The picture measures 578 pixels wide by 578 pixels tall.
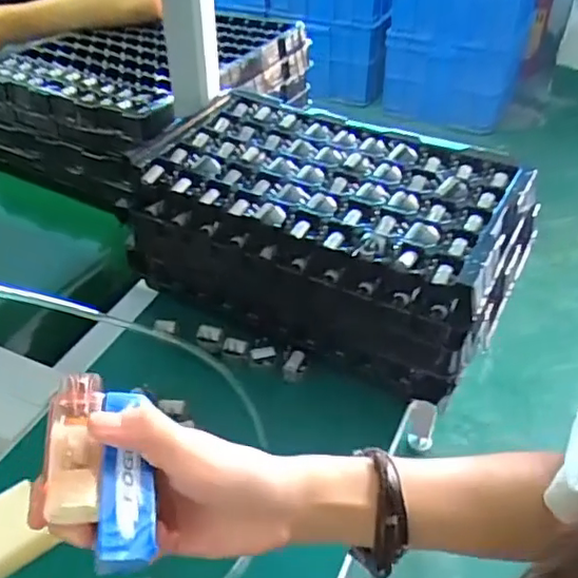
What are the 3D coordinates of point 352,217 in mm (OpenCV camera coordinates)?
(56, -62, 541)

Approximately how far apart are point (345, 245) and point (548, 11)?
1937 millimetres

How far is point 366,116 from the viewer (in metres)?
2.229

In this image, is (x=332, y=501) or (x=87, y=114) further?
(x=87, y=114)

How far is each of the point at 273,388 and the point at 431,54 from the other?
1.799 meters

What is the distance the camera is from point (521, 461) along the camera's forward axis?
40.6 centimetres

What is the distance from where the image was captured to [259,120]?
25.85 inches

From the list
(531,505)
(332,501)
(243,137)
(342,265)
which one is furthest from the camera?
(243,137)

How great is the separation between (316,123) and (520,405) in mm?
1074

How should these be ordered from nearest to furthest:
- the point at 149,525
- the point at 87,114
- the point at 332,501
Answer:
the point at 149,525 < the point at 332,501 < the point at 87,114

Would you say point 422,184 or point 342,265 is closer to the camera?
point 342,265

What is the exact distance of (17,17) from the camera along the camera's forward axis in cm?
107.3

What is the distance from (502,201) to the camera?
53.8 centimetres

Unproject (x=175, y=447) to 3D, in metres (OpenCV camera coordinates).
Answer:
(-0.051, 0.072, 0.280)

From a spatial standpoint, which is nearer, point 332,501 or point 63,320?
point 332,501

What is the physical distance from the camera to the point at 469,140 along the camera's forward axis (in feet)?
7.965

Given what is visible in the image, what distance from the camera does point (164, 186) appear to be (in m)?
0.582

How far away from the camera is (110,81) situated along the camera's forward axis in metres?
0.823

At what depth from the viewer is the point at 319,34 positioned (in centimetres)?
171.9

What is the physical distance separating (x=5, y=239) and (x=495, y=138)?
2.023 meters

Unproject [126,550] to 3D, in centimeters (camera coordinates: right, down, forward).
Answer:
(-6.9, 11.0, 26.0)

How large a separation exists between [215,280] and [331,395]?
0.159 m

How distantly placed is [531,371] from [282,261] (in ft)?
3.831
